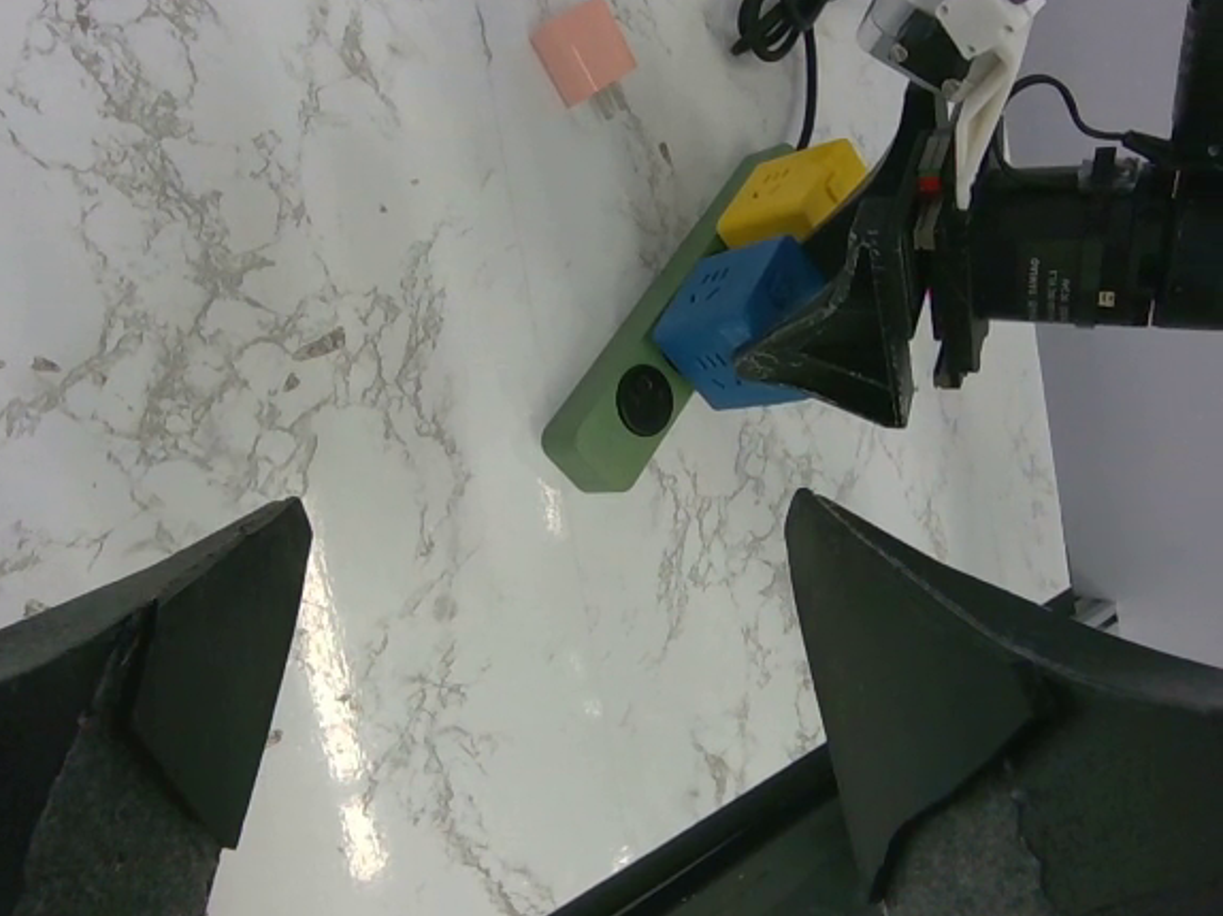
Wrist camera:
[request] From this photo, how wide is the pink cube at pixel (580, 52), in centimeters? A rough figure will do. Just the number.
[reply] 4
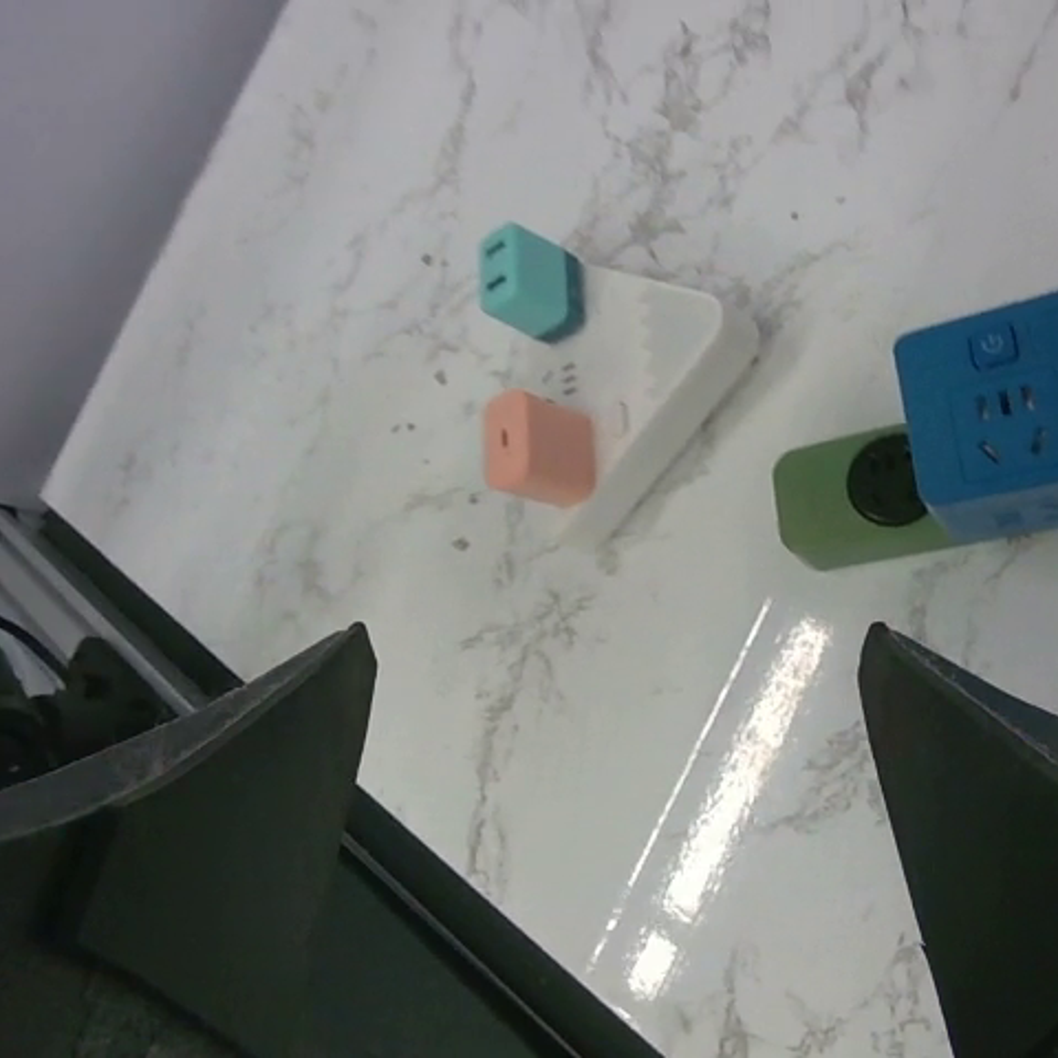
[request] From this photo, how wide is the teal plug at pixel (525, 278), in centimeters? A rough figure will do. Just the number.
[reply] 5
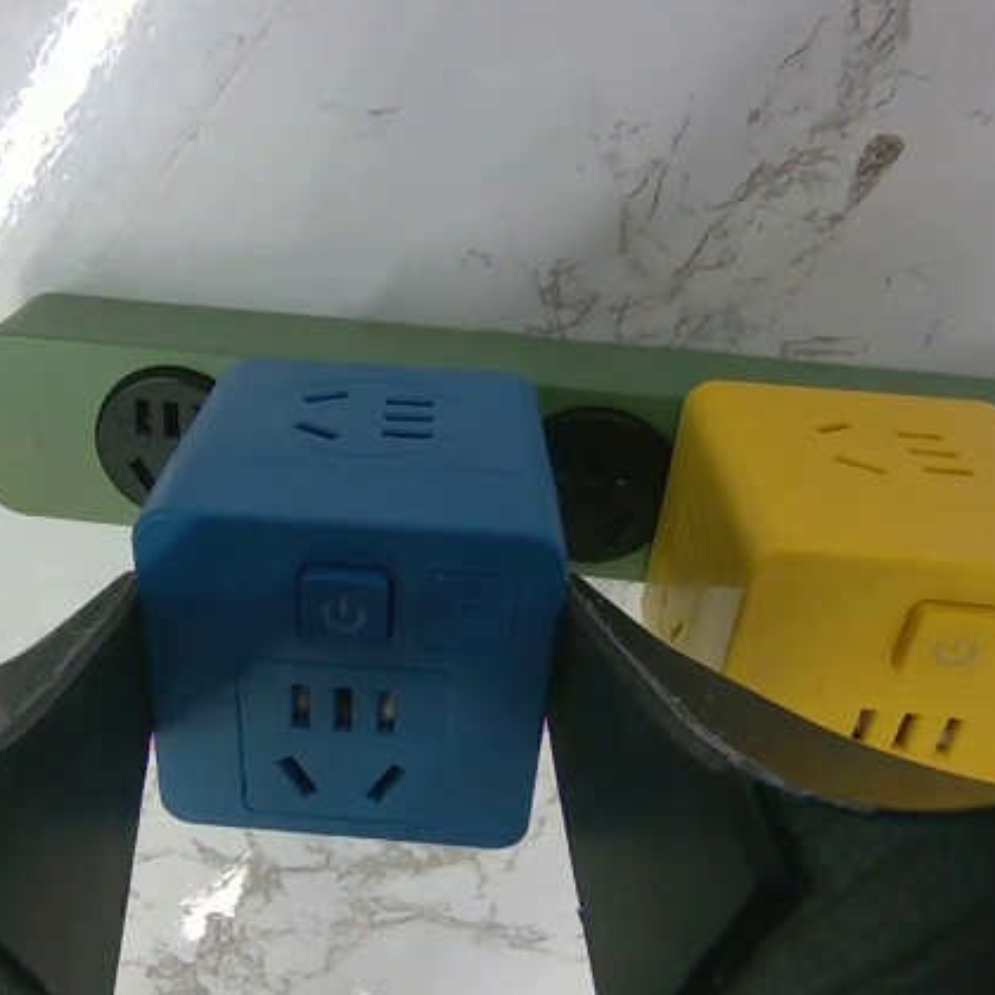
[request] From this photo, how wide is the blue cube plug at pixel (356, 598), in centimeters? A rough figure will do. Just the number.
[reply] 6
